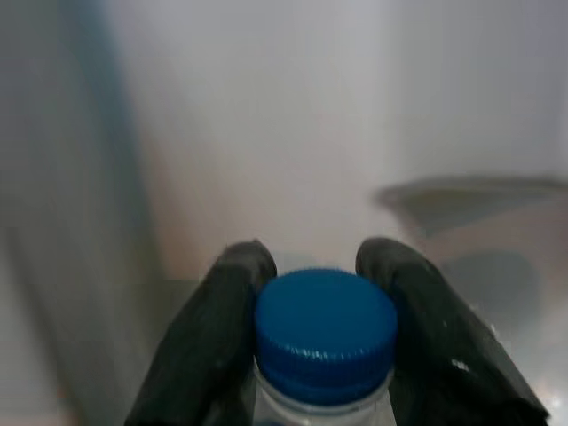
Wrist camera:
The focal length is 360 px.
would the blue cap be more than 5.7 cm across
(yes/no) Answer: No
